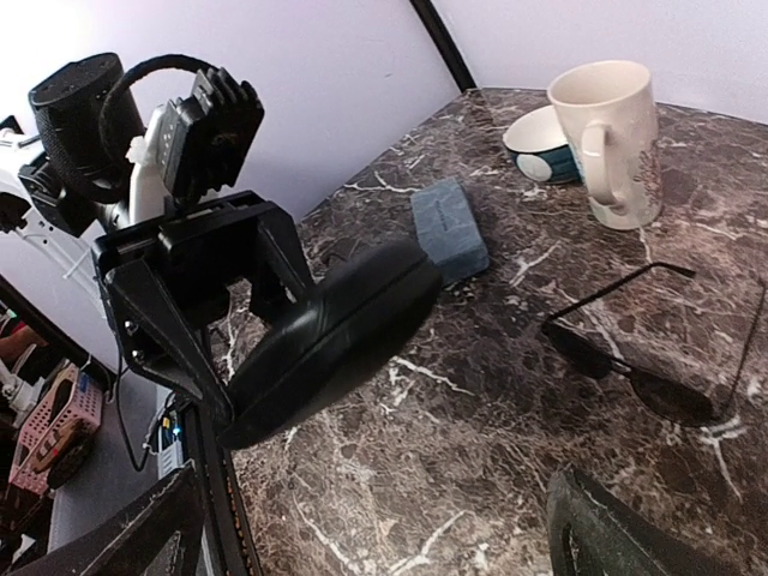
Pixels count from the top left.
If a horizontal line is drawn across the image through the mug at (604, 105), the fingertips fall below it.
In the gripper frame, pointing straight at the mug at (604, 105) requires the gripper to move up.
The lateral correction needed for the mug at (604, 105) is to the right.
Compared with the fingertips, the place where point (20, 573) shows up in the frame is lower.
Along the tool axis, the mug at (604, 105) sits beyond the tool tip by 223 millimeters.
